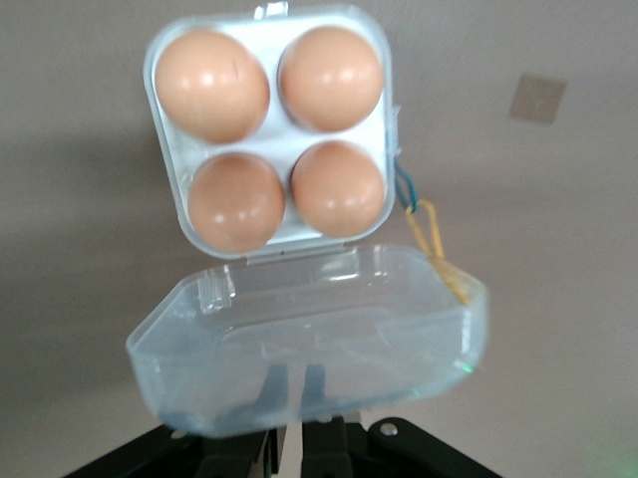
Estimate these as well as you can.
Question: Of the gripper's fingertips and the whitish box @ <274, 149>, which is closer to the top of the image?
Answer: The whitish box @ <274, 149> is closer to the top edge than the gripper's fingertips.

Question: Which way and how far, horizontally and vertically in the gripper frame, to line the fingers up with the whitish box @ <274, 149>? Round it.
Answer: It's 1 cm to the left and 10 cm up.

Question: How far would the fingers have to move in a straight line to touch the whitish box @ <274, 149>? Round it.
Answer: Around 11 cm to the whitish box @ <274, 149>.

